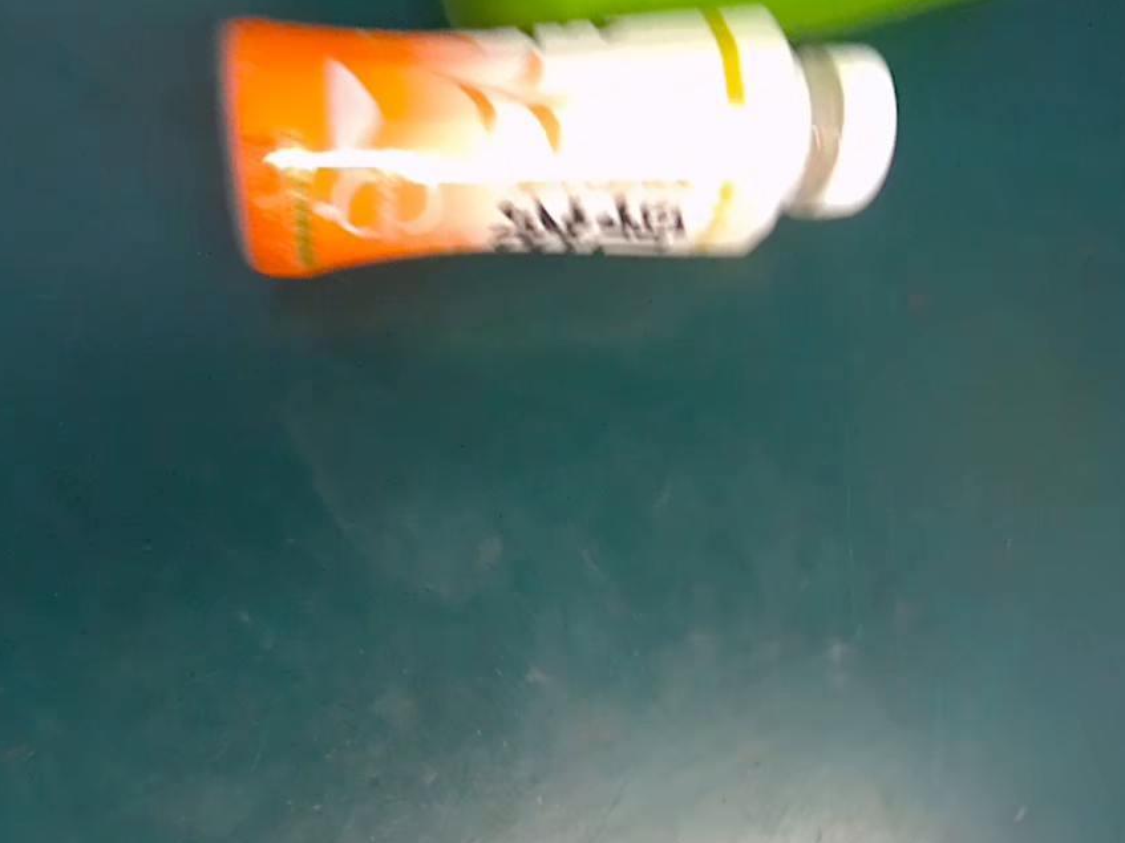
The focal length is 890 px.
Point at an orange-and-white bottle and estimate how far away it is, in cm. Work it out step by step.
Location: (636, 136)
Edge pixels: (228, 149), (893, 133)
Size in pixels = sqrt((893 - 228)^2 + (149 - 133)^2) = 665 px
Actual size ≈ 18.0 cm
Distance = focal length * actual size / size in pixels = 890 * 18.0 / 665 = 24.1 cm
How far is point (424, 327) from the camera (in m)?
0.27
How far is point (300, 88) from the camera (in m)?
0.21
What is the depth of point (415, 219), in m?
0.22
